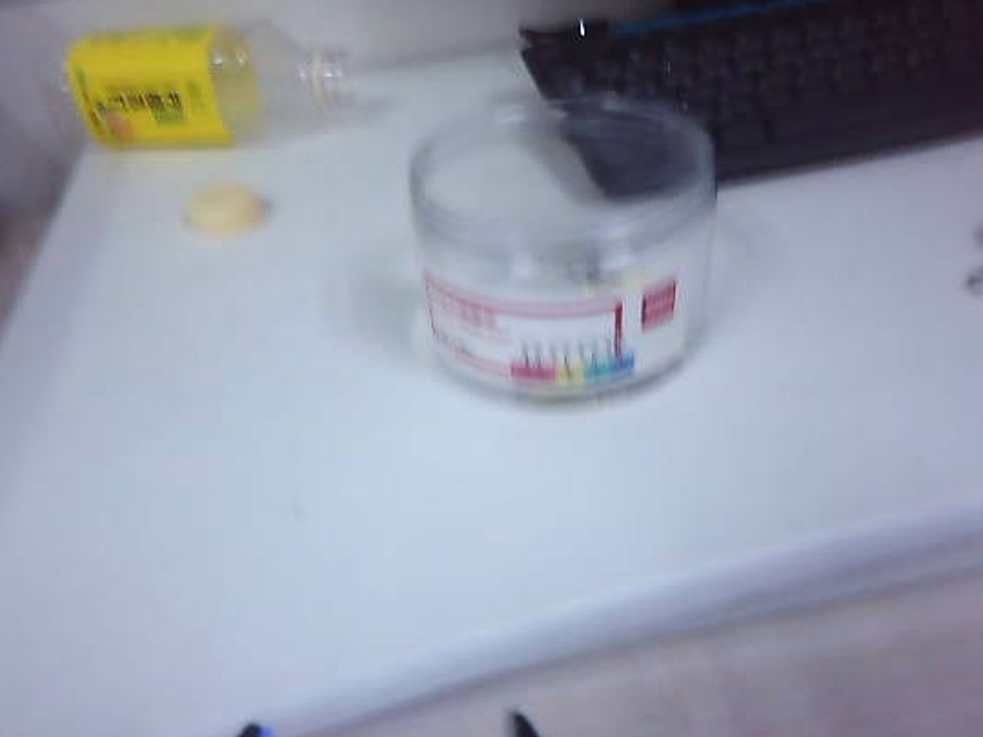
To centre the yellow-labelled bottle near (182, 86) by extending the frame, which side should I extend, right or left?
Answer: left
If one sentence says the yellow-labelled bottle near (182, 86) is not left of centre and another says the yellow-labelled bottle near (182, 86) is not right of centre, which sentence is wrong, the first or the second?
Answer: the first
